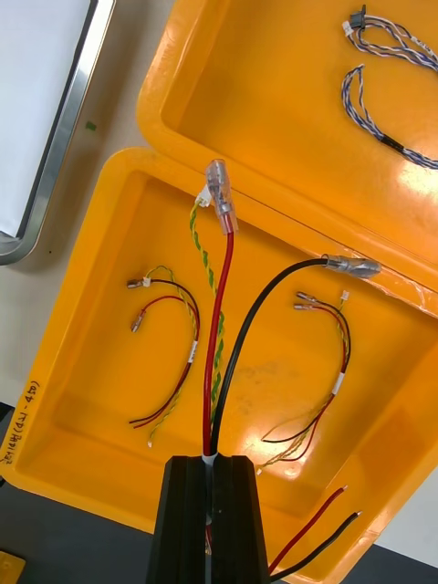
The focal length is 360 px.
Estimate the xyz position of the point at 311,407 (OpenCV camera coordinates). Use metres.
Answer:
(0.101, 0.116, 0.361)

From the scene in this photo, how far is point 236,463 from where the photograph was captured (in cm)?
10.4

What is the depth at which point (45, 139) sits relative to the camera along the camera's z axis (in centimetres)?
28.2

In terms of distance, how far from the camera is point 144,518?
1.073ft

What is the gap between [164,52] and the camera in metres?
0.208

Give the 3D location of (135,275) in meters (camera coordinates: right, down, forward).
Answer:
(-0.067, -0.015, 0.318)

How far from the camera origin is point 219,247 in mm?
310

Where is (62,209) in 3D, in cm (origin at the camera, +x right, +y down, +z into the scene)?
(-12.6, -7.0, 30.4)

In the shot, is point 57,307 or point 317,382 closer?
point 57,307

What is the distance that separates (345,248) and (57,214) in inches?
9.16

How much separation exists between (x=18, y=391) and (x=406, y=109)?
1.414ft

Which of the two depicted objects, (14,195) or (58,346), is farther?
(14,195)

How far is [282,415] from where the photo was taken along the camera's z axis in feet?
1.193

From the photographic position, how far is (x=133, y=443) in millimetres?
375

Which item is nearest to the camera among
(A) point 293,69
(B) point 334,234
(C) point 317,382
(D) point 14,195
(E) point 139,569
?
(B) point 334,234

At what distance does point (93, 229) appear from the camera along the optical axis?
0.792 feet

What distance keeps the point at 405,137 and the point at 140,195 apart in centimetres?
21.6

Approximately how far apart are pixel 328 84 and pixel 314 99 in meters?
0.014

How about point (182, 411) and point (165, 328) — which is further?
point (182, 411)

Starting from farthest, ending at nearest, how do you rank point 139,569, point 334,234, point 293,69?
point 139,569 → point 293,69 → point 334,234

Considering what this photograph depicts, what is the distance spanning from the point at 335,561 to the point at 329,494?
61 millimetres

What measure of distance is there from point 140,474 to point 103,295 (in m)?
0.190

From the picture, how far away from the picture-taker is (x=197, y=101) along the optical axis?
10.77 inches
